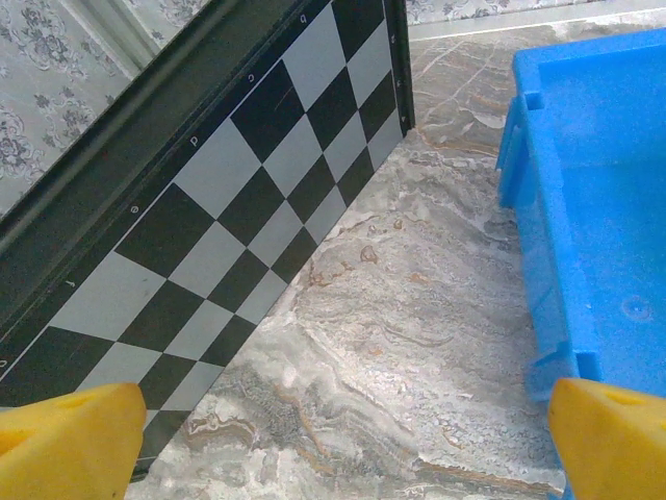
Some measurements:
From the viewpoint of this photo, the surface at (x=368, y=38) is 9.6 inches away.
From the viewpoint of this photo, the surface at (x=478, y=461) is 10.1 inches away.
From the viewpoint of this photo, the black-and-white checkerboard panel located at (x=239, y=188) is 8.7 inches away.
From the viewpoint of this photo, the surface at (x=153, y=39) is 18.3 inches away.
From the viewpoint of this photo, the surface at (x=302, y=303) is 12.6 inches away.
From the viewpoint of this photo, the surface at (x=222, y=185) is 8.3 inches away.
